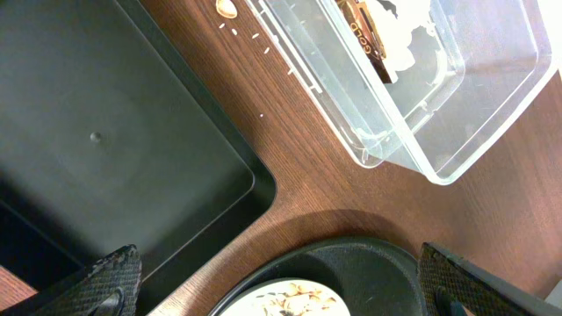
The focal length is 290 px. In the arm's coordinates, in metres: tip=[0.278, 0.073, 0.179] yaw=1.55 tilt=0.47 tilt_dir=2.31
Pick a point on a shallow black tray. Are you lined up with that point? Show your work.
Shallow black tray: at (133, 169)
Going straight down, the gripper lands at: (211, 168)
Gap right in the picture ≈ -0.066 m
Gap up in the picture ≈ 0.002 m
Picture right, in the arm's axes = (cos(yaw), sin(yaw)) = (cos(1.55), sin(1.55)) = (0.021, 1.000)
Picture up, in the arm's axes = (-sin(yaw), cos(yaw)) = (-1.000, 0.021)
Move = gap right × picture right + gap up × picture up = -0.066 × (0.021, 1.000) + 0.002 × (-1.000, 0.021) = (-0.003, -0.066) m
Target = tip + move = (0.278, 0.073) + (-0.003, -0.066) = (0.275, 0.007) m
Length of the move = √((-0.003)² + (-0.066)²) = 0.066 m
Lined up (within 0.02 m)? 0.066 ≥ 0.02, so no
